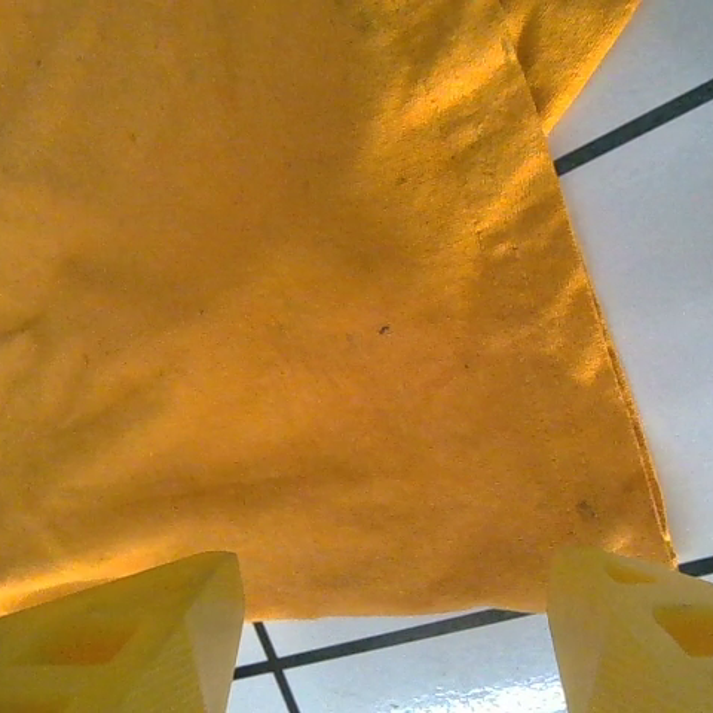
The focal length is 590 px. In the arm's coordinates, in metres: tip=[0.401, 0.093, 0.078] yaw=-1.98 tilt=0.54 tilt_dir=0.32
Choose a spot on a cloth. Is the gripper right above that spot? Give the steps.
Cloth: at (251, 300)
Where the gripper would land: (480, 480)
Offset right in the image ≈ -0.065 m
Offset up in the image ≈ 0.048 m
Image right, in the arm's axes = (cos(yaw), sin(yaw)) = (cos(-1.98), sin(-1.98)) = (-0.398, -0.917)
Image up, in the arm's axes = (-sin(yaw), cos(yaw)) = (0.917, -0.398)
Move = offset right × image right + offset up × image up = -0.065 × (-0.398, -0.917) + 0.048 × (0.917, -0.398) = (0.070, 0.041) m
Goal = tip + move = (0.401, 0.093) + (0.070, 0.041) = (0.471, 0.134) m
Length of the move = √(0.070² + 0.041²) = 0.081 m
Lined up (within 0.02 m)? 0.081 ≥ 0.02, so no
